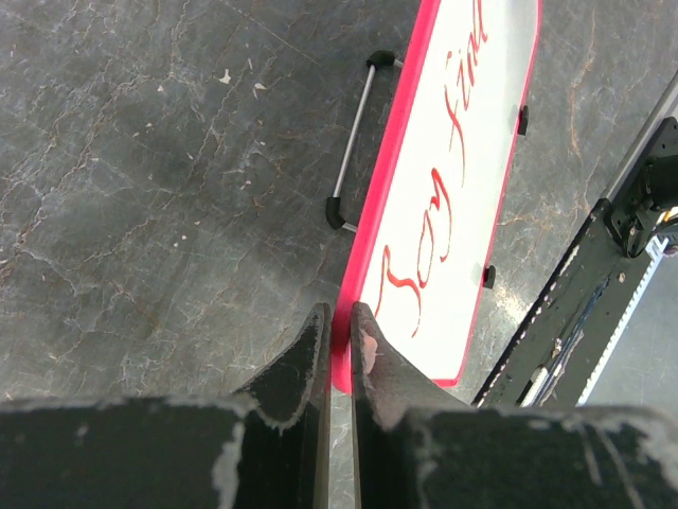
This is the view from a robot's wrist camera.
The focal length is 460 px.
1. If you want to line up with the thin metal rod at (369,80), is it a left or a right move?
Right.
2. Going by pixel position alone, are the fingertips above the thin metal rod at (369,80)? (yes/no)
No.
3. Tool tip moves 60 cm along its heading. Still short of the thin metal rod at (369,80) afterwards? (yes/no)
No.
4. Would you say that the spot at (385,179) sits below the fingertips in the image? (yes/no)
No.
